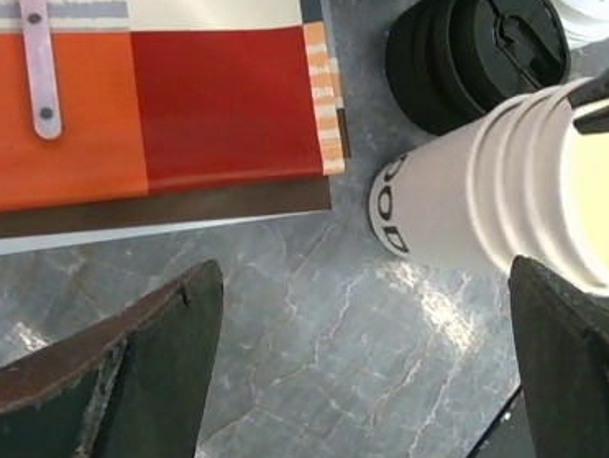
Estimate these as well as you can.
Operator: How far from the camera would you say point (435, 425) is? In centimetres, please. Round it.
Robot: 39 cm.
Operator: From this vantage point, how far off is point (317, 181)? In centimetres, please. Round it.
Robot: 36 cm.
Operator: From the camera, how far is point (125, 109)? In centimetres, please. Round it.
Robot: 33 cm.
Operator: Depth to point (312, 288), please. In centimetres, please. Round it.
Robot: 37 cm.
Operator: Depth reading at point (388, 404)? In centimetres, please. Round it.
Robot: 38 cm.
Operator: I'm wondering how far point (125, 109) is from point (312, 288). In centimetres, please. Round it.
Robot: 14 cm.
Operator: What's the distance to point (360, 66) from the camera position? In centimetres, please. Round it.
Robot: 38 cm.
